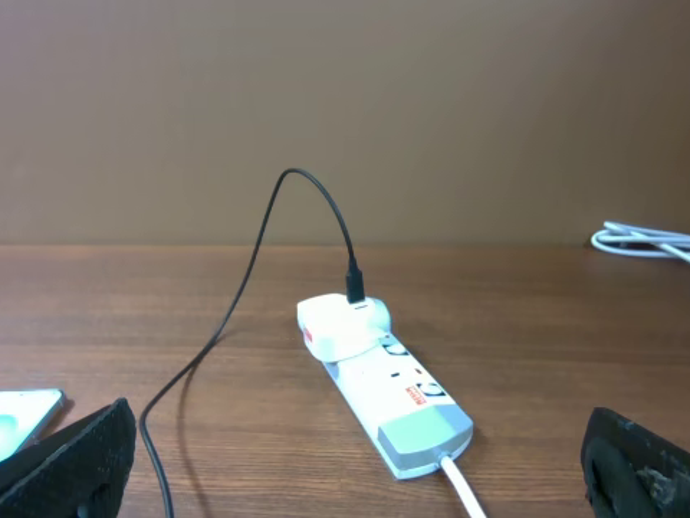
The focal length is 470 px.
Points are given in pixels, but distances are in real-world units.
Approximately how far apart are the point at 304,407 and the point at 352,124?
14.20 inches

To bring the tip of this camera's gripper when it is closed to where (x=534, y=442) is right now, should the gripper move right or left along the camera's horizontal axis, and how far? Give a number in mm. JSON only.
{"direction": "right", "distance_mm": 133}

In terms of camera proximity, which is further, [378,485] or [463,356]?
[463,356]

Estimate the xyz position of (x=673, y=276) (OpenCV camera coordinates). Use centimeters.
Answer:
(39.9, 2.2, 55.0)

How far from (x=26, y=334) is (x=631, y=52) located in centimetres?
72.6

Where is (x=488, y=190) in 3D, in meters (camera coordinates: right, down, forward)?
(0.190, -0.091, 0.614)

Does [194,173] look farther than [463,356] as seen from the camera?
Yes

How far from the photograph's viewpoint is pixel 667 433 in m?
0.332

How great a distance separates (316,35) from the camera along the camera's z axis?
0.540 meters

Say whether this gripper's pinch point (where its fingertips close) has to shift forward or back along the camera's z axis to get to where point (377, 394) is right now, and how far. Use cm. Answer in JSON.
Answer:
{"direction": "forward", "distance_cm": 24.6}

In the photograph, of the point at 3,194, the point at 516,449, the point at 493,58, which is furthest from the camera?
the point at 3,194

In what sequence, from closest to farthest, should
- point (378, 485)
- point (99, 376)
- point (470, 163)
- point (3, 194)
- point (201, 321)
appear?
point (378, 485), point (99, 376), point (201, 321), point (470, 163), point (3, 194)

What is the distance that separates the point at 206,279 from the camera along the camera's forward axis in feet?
1.843

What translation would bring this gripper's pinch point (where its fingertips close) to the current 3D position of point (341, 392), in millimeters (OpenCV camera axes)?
(-5, 73, 285)

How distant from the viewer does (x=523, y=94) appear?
0.559 meters

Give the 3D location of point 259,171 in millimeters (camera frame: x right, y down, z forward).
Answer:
(-111, -114, 616)

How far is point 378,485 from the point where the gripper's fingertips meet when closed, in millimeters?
235

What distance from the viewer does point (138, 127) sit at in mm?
596

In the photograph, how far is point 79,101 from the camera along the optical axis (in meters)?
0.585

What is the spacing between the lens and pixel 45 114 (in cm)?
59.4

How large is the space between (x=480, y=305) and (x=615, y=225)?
10.73 inches

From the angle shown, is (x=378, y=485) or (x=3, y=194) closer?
(x=378, y=485)

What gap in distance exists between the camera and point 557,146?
0.584 m

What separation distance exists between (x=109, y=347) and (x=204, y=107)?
1.012ft

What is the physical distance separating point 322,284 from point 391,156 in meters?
0.190

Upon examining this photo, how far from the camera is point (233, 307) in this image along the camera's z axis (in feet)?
1.653

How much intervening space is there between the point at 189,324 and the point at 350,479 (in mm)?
246
